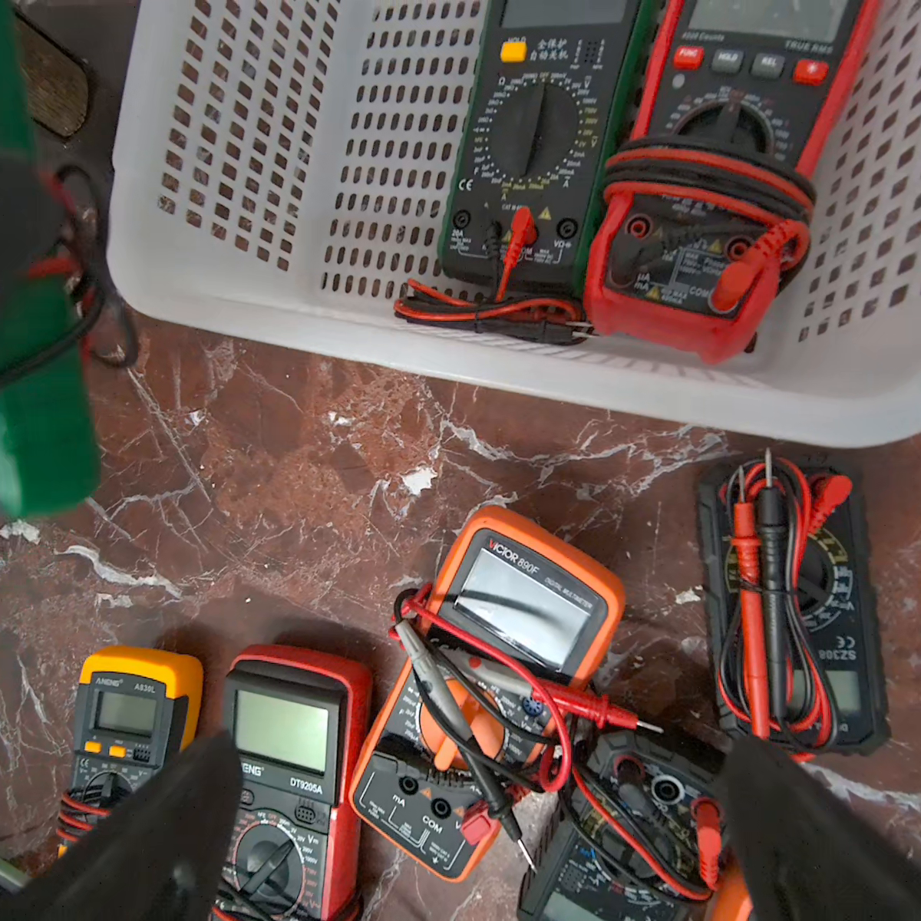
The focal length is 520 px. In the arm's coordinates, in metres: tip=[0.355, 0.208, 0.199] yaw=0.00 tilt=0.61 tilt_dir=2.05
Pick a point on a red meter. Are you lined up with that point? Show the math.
Red meter: pixel (714, 199)
Where the gripper would land if lowered vertically: (578, 607)
Error right in the picture ≈ 0.056 m
Error up in the picture ≈ 0.151 m
Picture right, in the arm's axes = (cos(yaw), sin(yaw)) = (cos(0.00), sin(0.00)) = (1.000, 0.000)
Picture up, in the arm's axes = (-sin(yaw), cos(yaw)) = (0.000, 1.000)
Move = error right · picture right + error up · picture up = 0.056 · (1.000, 0.000) + 0.151 · (0.000, 1.000) = (0.056, 0.151) m
New position = tip + move = (0.355, 0.208) + (0.056, 0.151) = (0.411, 0.359) m
Length of the move = √(0.056² + 0.151²) = 0.161 m
Lined up (within 0.02 m)? 0.161 ≥ 0.02, so no
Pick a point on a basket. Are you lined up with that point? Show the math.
Basket: pixel (794, 408)
Where the gripper would land if lowered vertically: (578, 607)
Error right in the picture ≈ 0.073 m
Error up in the picture ≈ 0.071 m
Picture right, in the arm's axes = (cos(yaw), sin(yaw)) = (cos(0.00), sin(0.00)) = (1.000, 0.000)
Picture up, in the arm's axes = (-sin(yaw), cos(yaw)) = (0.000, 1.000)
Move = error right · picture right + error up · picture up = 0.073 · (1.000, 0.000) + 0.071 · (0.000, 1.000) = (0.073, 0.071) m
New position = tip + move = (0.355, 0.208) + (0.073, 0.071) = (0.428, 0.279) m
Length of the move = √(0.073² + 0.071²) = 0.102 m
Lined up (within 0.02 m)? 0.102 ≥ 0.02, so no
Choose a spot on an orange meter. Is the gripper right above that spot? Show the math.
Orange meter: pixel (524, 605)
Where the gripper would land if lowered vertically: (578, 607)
Error right in the picture ≈ -0.025 m
Error up in the picture ≈ -0.001 m
Picture right, in the arm's axes = (cos(yaw), sin(yaw)) = (cos(0.00), sin(0.00)) = (1.000, 0.000)
Picture up, in the arm's axes = (-sin(yaw), cos(yaw)) = (0.000, 1.000)
Move = error right · picture right + error up · picture up = -0.025 · (1.000, 0.000) + (-0.001) · (0.000, 1.000) = (-0.025, -0.001) m
New position = tip + move = (0.355, 0.208) + (-0.025, -0.001) = (0.330, 0.207) m
Length of the move = √((-0.025)² + (-0.001)²) = 0.025 m
Lined up (within 0.02 m)? 0.025 ≥ 0.02, so no
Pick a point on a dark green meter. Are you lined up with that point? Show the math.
Dark green meter: pixel (524, 145)
Where the gripper would land if lowered vertically: (578, 607)
Error right in the picture ≈ -0.026 m
Error up in the picture ≈ 0.208 m
Picture right, in the arm's axes = (cos(yaw), sin(yaw)) = (cos(0.00), sin(0.00)) = (1.000, 0.000)
Picture up, in the arm's axes = (-sin(yaw), cos(yaw)) = (0.000, 1.000)
Move = error right · picture right + error up · picture up = -0.026 · (1.000, 0.000) + 0.208 · (0.000, 1.000) = (-0.026, 0.208) m
New position = tip + move = (0.355, 0.208) + (-0.026, 0.208) = (0.329, 0.416) m
Length of the move = √((-0.026)² + 0.208²) = 0.210 m
Lined up (within 0.02 m)? 0.210 ≥ 0.02, so no
